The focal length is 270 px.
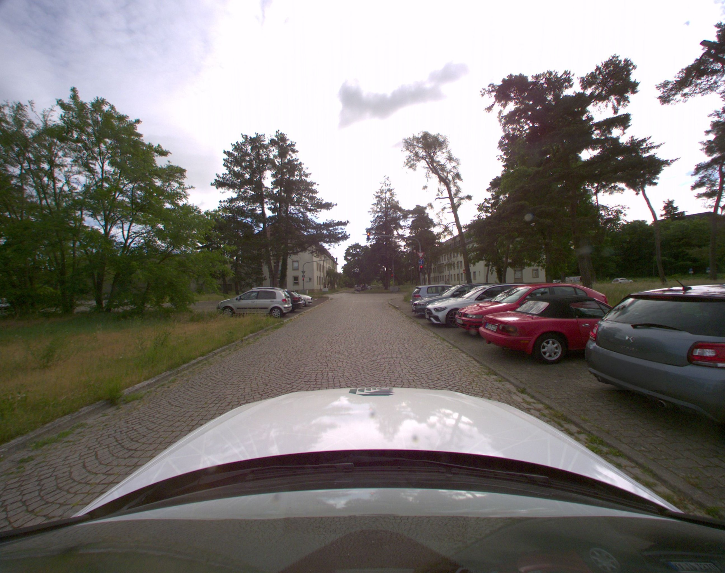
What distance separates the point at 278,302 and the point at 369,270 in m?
42.3

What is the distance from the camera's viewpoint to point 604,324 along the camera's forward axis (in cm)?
366

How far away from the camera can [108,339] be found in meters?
8.26

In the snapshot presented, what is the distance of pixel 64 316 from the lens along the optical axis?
11.5 m

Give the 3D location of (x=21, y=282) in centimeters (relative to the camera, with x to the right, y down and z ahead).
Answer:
(-1624, -13, 1275)

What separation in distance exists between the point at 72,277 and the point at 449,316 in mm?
15538

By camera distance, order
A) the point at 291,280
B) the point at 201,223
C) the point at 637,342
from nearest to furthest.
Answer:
1. the point at 637,342
2. the point at 201,223
3. the point at 291,280

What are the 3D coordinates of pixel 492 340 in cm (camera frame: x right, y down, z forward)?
(259, 114, 564)

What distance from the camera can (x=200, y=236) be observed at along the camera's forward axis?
486 inches

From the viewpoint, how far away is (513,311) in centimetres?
595

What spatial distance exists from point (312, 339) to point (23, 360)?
6.27 m

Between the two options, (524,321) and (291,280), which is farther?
(291,280)

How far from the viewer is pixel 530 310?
6283 millimetres

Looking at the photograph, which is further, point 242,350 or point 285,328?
point 285,328

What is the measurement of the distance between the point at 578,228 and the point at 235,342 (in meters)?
16.9

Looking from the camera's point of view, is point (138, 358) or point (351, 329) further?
point (351, 329)

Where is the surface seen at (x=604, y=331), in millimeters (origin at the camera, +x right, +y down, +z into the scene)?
(3054, 590, 3490)

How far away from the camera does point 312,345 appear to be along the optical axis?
23.2 ft

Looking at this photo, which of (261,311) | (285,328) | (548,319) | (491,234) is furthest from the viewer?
(491,234)

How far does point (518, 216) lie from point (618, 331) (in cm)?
1399

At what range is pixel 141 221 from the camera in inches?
430

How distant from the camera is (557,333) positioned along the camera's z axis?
17.4ft

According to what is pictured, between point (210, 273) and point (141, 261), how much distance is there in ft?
9.65
